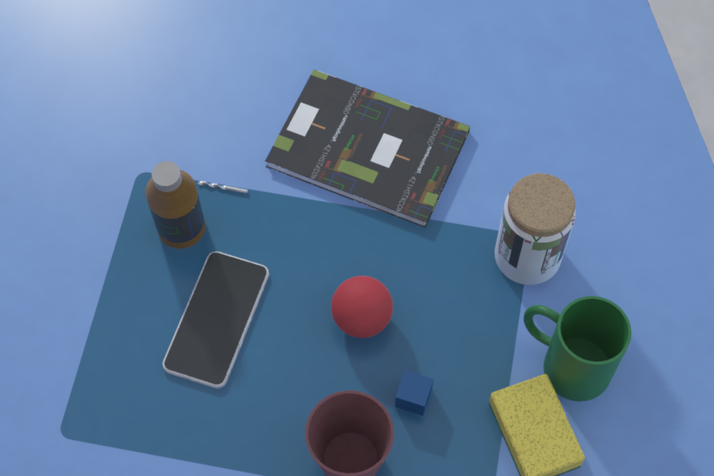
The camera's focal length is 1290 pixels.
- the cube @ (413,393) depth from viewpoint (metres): 1.35
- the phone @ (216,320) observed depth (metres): 1.41
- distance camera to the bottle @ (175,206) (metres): 1.37
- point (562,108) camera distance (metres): 1.53
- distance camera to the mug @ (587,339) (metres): 1.40
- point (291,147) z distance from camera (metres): 1.50
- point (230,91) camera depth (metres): 1.55
